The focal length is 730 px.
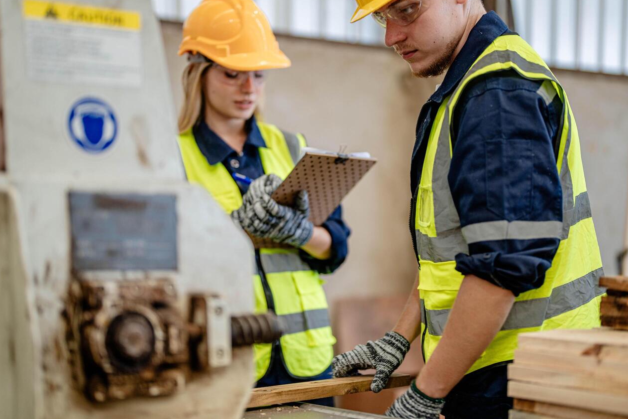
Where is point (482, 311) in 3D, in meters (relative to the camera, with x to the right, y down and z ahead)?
(0.28, 0.17, 1.23)

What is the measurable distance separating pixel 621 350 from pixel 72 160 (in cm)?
77

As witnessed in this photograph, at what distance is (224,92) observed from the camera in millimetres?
2097

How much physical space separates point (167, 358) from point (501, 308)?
59 cm

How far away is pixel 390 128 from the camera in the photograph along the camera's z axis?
3.88 m

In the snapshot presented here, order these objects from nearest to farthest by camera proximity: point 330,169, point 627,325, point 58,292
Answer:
1. point 58,292
2. point 627,325
3. point 330,169

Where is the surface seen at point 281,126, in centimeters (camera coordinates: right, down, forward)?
(-16, -40, 355)

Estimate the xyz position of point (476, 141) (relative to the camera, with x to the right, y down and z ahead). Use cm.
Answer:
(27, -12, 122)

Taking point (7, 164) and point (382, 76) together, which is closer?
point (7, 164)

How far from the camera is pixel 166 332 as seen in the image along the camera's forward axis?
0.91m

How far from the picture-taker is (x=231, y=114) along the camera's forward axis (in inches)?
83.2

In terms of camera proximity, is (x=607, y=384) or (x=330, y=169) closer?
(x=607, y=384)

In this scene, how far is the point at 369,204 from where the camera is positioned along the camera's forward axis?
3.82 m

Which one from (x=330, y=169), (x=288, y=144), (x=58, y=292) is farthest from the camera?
(x=288, y=144)

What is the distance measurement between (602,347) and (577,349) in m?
0.03

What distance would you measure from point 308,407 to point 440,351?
0.99 ft

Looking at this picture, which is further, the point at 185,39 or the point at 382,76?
the point at 382,76

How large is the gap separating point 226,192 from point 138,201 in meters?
1.11

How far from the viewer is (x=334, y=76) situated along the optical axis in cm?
370

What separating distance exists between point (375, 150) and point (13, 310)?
3.08m

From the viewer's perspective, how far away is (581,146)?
14.5 feet

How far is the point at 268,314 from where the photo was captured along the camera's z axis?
39.0 inches

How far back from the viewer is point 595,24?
4.57 metres
